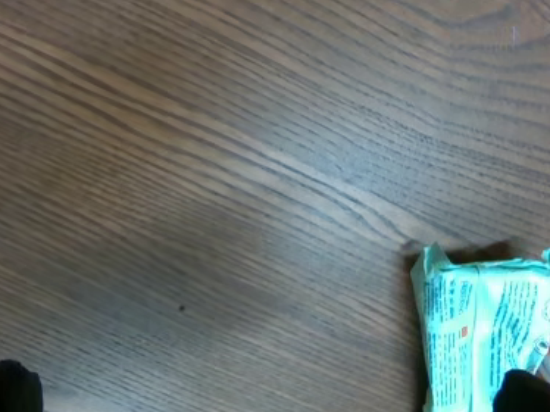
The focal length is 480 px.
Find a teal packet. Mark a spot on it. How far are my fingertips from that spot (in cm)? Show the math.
Where the fingertips would meet: at (259, 391), depth: about 9.5 cm
Teal packet: at (488, 302), depth: about 23.3 cm
Forward = object depth - fingertip depth = 23.3 - 9.5 = 13.8 cm
Right of the fingertips: about 11.1 cm
Down from the fingertips: about 0.5 cm
Straight-line distance = sqrt(forward^2 + right^2 + down^2) = sqrt(13.8^2 + 11.1^2 + 0.5^2) = 17.7 cm
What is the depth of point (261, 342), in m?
0.261
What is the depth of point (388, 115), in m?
0.253
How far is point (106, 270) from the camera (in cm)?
25.0
